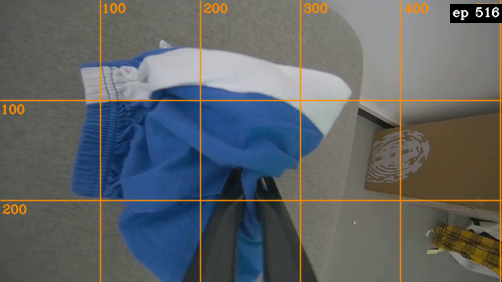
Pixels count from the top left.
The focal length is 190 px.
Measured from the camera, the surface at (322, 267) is 24.5 cm away.
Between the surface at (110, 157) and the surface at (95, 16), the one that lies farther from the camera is the surface at (95, 16).
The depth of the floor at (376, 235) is 73.0 cm.
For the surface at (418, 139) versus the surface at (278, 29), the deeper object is the surface at (418, 139).
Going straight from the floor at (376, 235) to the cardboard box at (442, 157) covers 38.2 cm.
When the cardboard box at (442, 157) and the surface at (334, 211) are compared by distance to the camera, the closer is the surface at (334, 211).
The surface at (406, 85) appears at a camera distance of 53.3 cm.
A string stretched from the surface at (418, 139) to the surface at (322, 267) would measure 60.0 cm.
